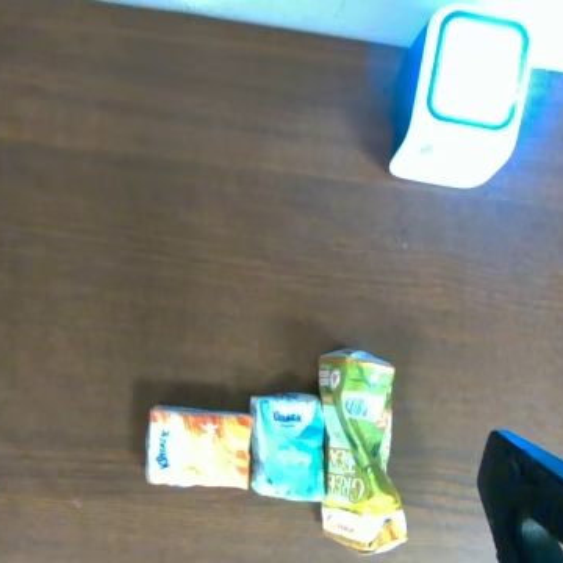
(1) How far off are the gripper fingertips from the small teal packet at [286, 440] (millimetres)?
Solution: 286 mm.
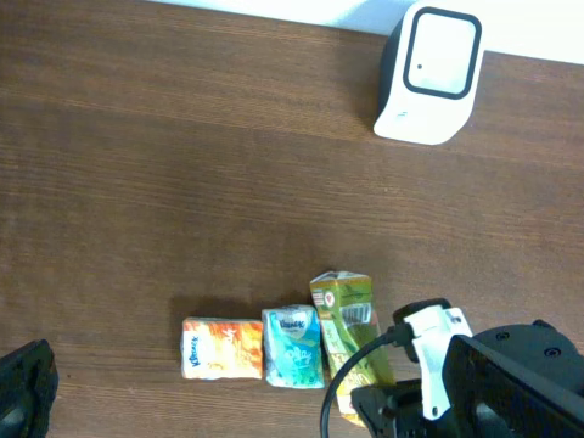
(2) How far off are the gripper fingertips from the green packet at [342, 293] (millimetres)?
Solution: 282 mm.
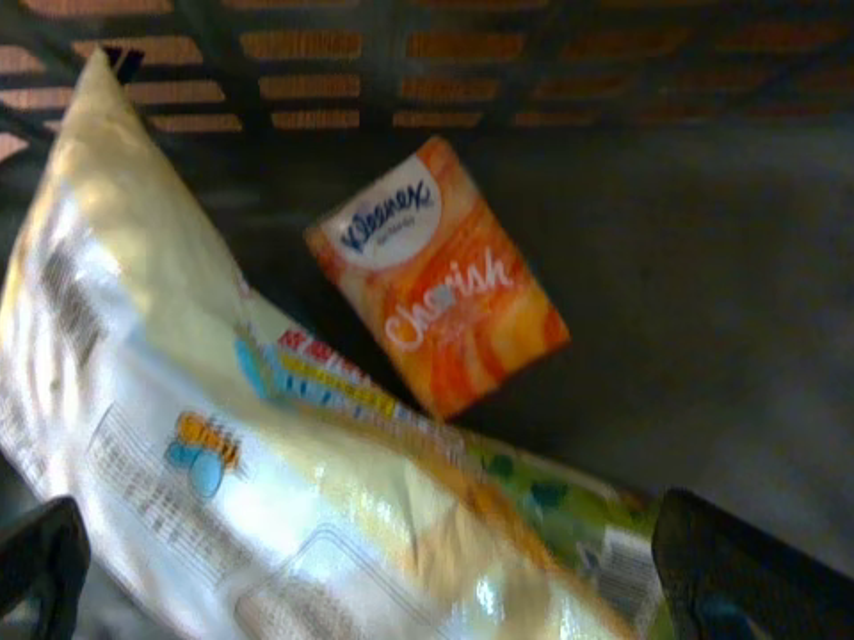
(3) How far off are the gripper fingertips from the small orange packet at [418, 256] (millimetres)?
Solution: 100 mm.
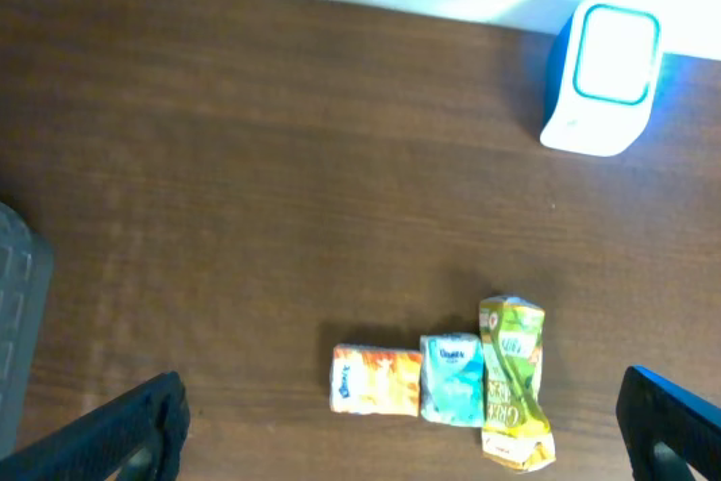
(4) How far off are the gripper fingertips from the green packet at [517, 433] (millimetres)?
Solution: 294 mm.
